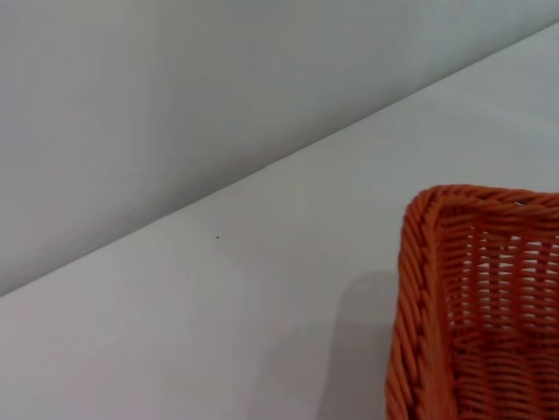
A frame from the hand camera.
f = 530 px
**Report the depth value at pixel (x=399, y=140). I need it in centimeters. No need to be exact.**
51 cm

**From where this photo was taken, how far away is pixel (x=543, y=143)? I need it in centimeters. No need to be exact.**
49 cm

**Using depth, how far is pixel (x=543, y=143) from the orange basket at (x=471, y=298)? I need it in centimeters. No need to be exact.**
24 cm

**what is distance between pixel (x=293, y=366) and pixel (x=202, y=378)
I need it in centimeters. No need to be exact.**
6 cm

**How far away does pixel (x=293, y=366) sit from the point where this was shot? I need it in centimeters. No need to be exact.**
33 cm

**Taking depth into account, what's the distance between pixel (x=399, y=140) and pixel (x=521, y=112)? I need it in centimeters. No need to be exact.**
14 cm

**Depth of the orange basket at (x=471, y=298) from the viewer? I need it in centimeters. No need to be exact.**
33 cm

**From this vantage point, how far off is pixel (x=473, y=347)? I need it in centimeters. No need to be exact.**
33 cm

